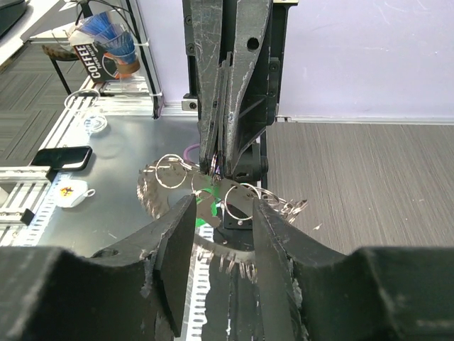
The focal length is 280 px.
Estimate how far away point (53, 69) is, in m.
2.464
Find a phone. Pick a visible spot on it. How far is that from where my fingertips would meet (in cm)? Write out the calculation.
Where the fingertips would meet: at (222, 203), depth: about 14.9 cm
Phone: at (68, 159), depth: about 68.5 cm
Forward = object depth - fingertip depth = 68.5 - 14.9 = 53.6 cm
Right of the fingertips: about -39.4 cm
Down from the fingertips: about -4.4 cm
Straight-line distance = sqrt(forward^2 + right^2 + down^2) = sqrt(53.6^2 + (-39.4)^2 + (-4.4)^2) = 66.7 cm
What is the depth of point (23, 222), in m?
0.577
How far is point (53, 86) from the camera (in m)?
2.307
